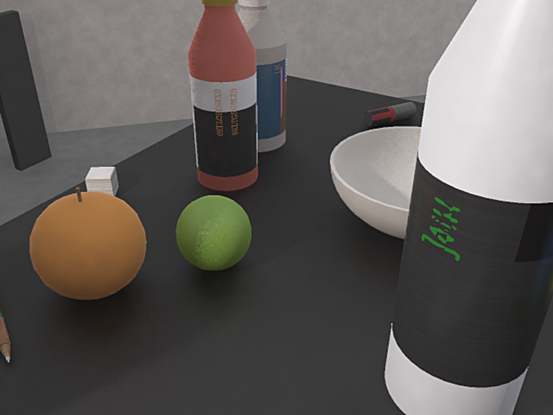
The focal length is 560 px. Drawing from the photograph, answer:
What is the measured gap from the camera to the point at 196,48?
0.477 meters

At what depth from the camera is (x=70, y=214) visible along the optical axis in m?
0.369

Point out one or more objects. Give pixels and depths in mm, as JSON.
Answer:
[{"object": "bottle", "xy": [224, 98], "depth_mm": 488}, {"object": "ball", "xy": [213, 233], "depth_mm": 397}, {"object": "block", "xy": [102, 180], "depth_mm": 510}, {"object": "battery", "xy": [390, 114], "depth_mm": 664}]

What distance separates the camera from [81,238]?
361 mm

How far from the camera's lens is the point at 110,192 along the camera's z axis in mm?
517

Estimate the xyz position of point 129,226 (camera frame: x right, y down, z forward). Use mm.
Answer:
(-100, 13, 382)

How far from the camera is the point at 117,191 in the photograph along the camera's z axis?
53.4 centimetres

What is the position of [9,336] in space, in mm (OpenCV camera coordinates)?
(-177, 85, 372)

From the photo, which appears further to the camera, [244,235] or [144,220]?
[144,220]

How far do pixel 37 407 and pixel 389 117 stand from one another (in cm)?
48.8

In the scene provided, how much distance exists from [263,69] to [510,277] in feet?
1.221

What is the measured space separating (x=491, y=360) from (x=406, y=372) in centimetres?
4.9

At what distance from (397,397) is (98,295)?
20.6cm

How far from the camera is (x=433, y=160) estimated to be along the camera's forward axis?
0.247 meters

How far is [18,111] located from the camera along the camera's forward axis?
238.2 centimetres

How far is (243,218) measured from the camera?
1.354 feet

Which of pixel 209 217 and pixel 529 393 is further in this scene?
pixel 209 217

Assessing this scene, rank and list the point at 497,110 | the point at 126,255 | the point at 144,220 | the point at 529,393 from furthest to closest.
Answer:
the point at 144,220 → the point at 126,255 → the point at 529,393 → the point at 497,110
